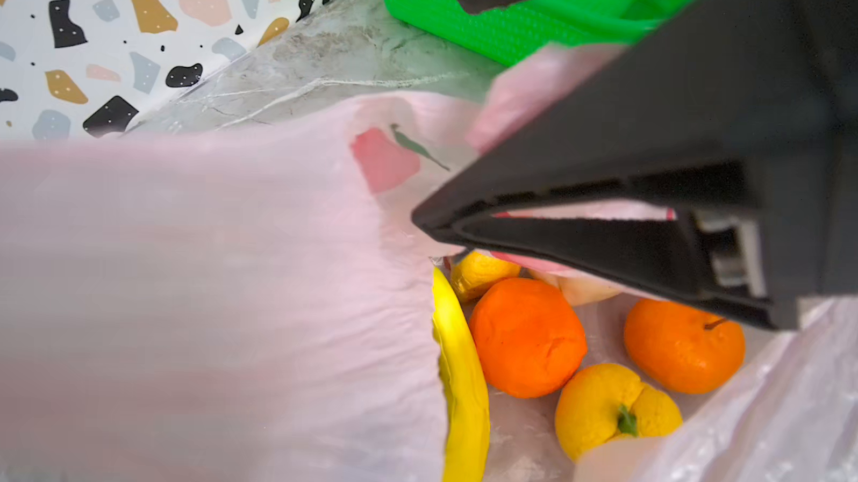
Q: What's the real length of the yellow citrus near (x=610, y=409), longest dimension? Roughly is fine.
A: 0.06 m.
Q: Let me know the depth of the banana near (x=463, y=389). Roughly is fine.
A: 0.22 m.
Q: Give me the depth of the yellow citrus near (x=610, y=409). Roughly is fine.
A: 0.20 m.
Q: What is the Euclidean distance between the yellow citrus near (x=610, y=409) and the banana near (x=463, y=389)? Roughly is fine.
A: 0.08 m.
